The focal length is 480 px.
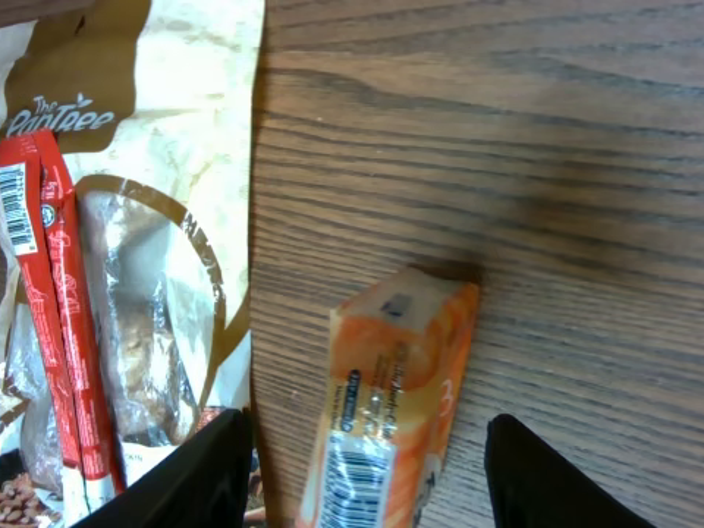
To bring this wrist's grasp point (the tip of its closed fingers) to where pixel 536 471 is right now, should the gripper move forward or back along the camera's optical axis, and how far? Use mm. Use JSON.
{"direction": "back", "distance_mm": 27}

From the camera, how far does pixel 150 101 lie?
0.509 ft

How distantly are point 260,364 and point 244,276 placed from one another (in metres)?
0.035

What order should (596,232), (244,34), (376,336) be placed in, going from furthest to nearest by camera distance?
(244,34) → (596,232) → (376,336)

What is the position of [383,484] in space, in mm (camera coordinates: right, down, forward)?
(7, 49, 105)

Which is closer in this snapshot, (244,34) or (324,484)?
(324,484)

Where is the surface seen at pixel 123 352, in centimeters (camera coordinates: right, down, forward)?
(-8.1, 3.1, 17.2)

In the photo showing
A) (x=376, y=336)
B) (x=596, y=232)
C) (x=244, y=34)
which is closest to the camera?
(x=376, y=336)

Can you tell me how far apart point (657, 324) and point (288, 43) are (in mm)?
138

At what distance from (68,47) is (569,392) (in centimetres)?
20.7

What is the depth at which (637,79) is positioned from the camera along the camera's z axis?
0.115 meters

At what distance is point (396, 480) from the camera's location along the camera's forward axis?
105 mm

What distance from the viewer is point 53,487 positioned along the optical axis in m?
0.196

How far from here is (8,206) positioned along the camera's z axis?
17.3 centimetres

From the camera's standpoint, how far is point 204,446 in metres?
0.076

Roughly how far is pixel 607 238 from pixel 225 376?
0.131 meters

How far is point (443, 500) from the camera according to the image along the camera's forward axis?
0.515ft

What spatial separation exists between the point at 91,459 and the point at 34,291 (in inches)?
2.52

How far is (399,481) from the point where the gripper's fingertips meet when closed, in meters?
0.019

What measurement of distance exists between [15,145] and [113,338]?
7.7 cm

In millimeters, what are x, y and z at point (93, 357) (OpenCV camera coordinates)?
(-91, 33, 172)

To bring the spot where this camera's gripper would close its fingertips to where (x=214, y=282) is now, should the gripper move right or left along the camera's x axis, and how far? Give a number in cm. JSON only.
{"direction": "left", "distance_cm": 5.1}

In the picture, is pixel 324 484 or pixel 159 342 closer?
pixel 324 484

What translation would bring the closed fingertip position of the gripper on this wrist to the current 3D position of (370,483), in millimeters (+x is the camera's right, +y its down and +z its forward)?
(0, 14, 10)

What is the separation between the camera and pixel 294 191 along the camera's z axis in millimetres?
162

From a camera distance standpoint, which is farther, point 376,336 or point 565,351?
point 565,351

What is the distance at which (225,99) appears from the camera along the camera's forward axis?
0.151m
